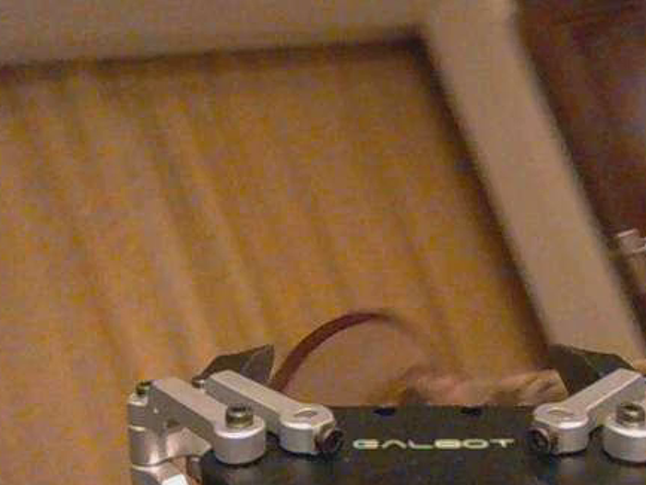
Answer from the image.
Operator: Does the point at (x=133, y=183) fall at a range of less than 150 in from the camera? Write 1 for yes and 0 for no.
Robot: 1
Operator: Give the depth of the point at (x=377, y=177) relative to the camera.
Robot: 218.1 cm.
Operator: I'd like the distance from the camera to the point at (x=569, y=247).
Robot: 192.7 cm.
